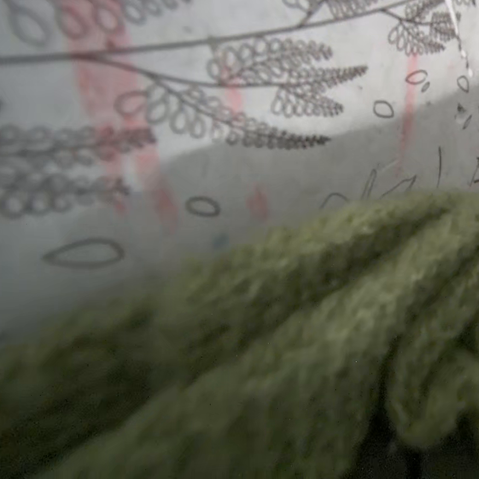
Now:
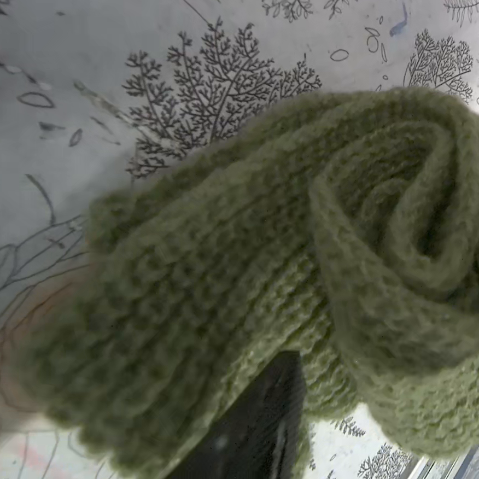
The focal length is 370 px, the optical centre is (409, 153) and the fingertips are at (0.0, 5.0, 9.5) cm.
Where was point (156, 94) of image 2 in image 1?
out of view
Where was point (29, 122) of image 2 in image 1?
[454, 102]
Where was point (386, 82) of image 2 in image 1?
out of view
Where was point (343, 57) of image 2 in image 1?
out of view
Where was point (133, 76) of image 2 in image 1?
out of view
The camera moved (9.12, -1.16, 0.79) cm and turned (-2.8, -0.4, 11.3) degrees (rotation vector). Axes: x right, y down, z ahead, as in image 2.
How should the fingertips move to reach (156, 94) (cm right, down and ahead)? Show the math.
In image 1: out of view, so can't triangulate
Depth: about 9.6 cm
Right of the camera = (x - centre x) * depth / focal length = (156 - 409) * 9.6 / 370 = -6.6 cm
Down from the camera = (y - centre y) * depth / focal length = (94 - 153) * 9.6 / 370 = -1.5 cm
From the fingertips = (right, down, depth) - fingertips = (-6.6, -1.5, 9.6) - (0.0, 5.0, 9.5) = (-6.6, -6.5, 0.1) cm
Would closing now pinch that exact spot? no
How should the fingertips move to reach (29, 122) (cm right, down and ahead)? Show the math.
In image 1: (454, 102)
Lens distortion: small
Corrected for the turn = (454, 102) rotated by (2.8, 0.4, -11.3) degrees = (444, 75)
Parallax in x = 444 - 29 = 415 px
Pixels from centre = 444 - 409 = 35 px
Depth = (focal length * move right - pixels from centre * move ahead) / parallax = (370 * 9.12 - 35 * 0.79) / 415 = (3374.4 - 27.65) / 415 = 3346.75 / 415 = 8.1 cm
Right of the camera = (x - centre x) * depth / focal length = (29 - 409) * 8.1 / 370 = -8.3 cm
Down from the camera = (y - centre y) * depth / focal length = (122 - 153) * 8.1 / 370 = -0.7 cm
From the fingertips = (right, down, depth) - fingertips = (-8.3, -0.7, 8.1) - (0.0, 5.0, 9.5) = (-8.3, -5.7, -1.4) cm
Would closing now pinch that exact spot? no
